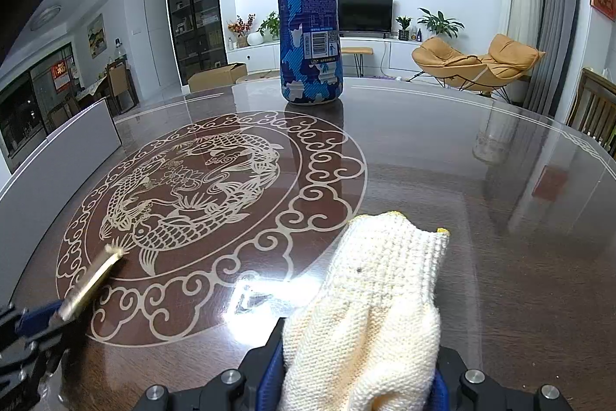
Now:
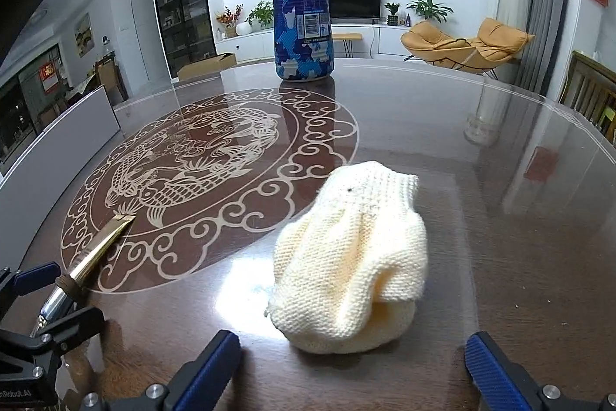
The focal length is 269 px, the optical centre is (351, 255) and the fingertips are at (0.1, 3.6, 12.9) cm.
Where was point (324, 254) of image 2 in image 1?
[323, 363]
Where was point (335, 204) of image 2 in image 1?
[340, 293]
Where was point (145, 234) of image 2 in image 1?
[137, 280]
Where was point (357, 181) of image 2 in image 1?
[371, 252]
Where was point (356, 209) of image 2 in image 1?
[363, 303]
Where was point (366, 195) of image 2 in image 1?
[379, 277]
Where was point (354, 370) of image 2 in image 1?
out of view
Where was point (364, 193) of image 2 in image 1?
[377, 275]
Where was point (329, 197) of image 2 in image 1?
[334, 281]
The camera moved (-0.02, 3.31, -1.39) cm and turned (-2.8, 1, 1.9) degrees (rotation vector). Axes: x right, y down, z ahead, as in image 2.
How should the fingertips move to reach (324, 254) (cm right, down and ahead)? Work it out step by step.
Same point in image 1: (323, 363)
Lens distortion: small
Without the rotation = (323, 363) rotated by (2.8, -1, -1.9) degrees = (322, 349)
Disparity in y = 349 - 254 = 95 px
Pixels from centre = 349 - 255 = 94 px
Depth = (focal length · move down - pixels from centre · move ahead) / disparity = (269 · 3.31 - 94 · (-1.39)) / 95 = (890.39 - (-130.66)) / 95 = 1021.05 / 95 = 10.7 cm
Right of the camera = (x - centre x) · depth / focal length = (324 - 351) · 10.7 / 269 = -1.1 cm
Down from the camera = (y - centre y) · depth / focal length = (254 - 255) · 10.7 / 269 = 0.0 cm
From the fingertips = (right, down, depth) - fingertips = (-1.1, 0.0, 10.7) - (0.1, 3.6, 12.9) = (-1.2, -3.6, -2.2) cm
Between the fingers? no
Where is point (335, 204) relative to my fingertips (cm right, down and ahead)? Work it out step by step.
Same point in image 1: (340, 293)
Lens distortion: small
Without the rotation = (340, 293) rotated by (2.8, -1, -1.9) degrees = (336, 280)
Disparity in y = 280 - 204 = 76 px
Pixels from centre = 280 - 255 = 25 px
Depth = (focal length · move down - pixels from centre · move ahead) / disparity = (269 · 3.31 - 25 · (-1.39)) / 76 = (890.39 - (-34.75)) / 76 = 925.14 / 76 = 12.2 cm
Right of the camera = (x - centre x) · depth / focal length = (335 - 351) · 12.2 / 269 = -0.7 cm
Down from the camera = (y - centre y) · depth / focal length = (204 - 255) · 12.2 / 269 = -2.3 cm
From the fingertips = (right, down, depth) - fingertips = (-0.7, -2.3, 12.2) - (0.1, 3.6, 12.9) = (-0.8, -5.9, -0.7) cm
Between the fingers? no
